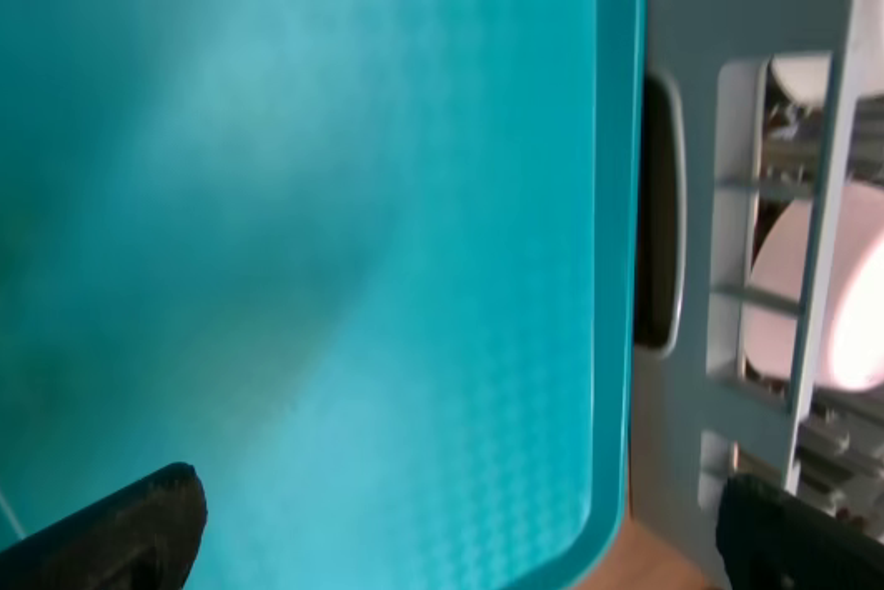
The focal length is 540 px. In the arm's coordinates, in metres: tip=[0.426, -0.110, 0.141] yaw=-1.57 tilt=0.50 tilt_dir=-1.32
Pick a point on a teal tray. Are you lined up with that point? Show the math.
Teal tray: at (282, 199)
Where the gripper would land: (291, 278)
Error right in the picture ≈ -0.001 m
Error up in the picture ≈ 0.031 m
Picture right, in the arm's axes = (cos(yaw), sin(yaw)) = (cos(-1.57), sin(-1.57)) = (0.001, -1.000)
Picture up, in the arm's axes = (-sin(yaw), cos(yaw)) = (1.000, 0.001)
Move = error right × picture right + error up × picture up = -0.001 × (0.001, -1.000) + 0.031 × (1.000, 0.001) = (0.031, 0.001) m
New position = tip + move = (0.426, -0.110) + (0.031, 0.001) = (0.457, -0.109) m
Length of the move = √(0.031² + 0.001²) = 0.031 m
Lined up (within 0.02 m)? 0.031 ≥ 0.02, so no
